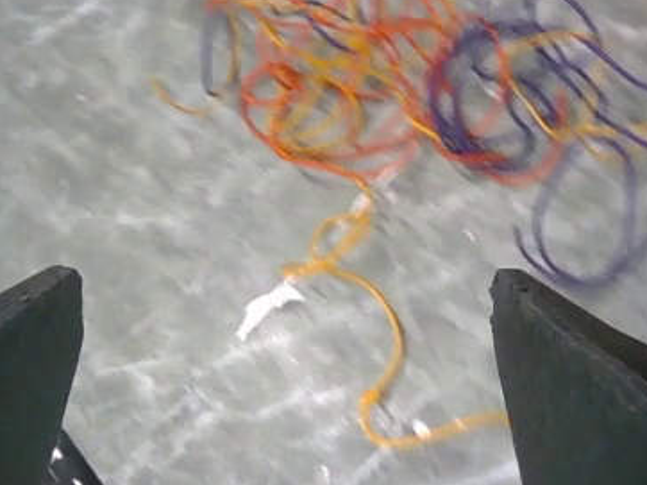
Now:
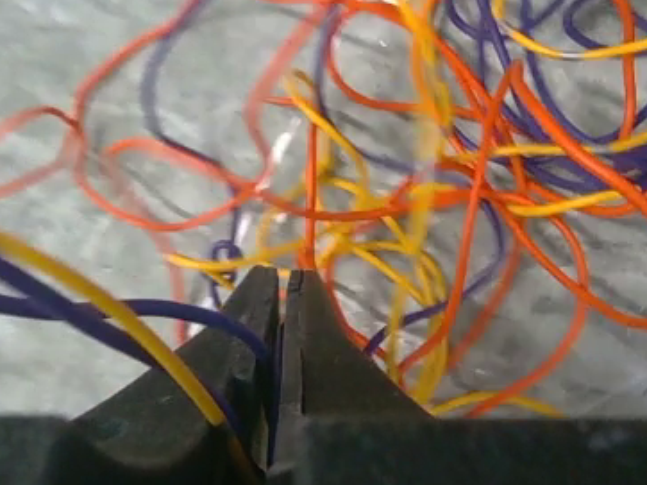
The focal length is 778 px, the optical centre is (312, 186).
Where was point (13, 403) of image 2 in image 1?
[172, 273]
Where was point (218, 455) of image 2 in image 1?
on the gripper
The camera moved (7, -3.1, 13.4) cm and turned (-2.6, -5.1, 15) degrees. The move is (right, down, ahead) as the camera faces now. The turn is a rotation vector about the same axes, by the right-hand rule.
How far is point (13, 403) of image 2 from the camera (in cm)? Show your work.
Same point in image 1: (172, 273)
Lens distortion: small
With the camera's turn undone = (172, 273) rotated by (2.6, 5.1, -15) degrees = (264, 261)
Disparity in x = 264 - 13 = 251 px
Pixels from centre = 264 - 312 = -48 px
Depth = (focal length * move right - pixels from centre * move ahead) / disparity = (778 * 7 - (-48) * 13.4) / 251 = (5446 - (-643.2)) / 251 = 6089.2 / 251 = 24.3 cm
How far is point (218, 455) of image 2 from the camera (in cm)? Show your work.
Same point in image 1: it moves with the camera, so can't triangulate
Estimated depth: about 6.5 cm
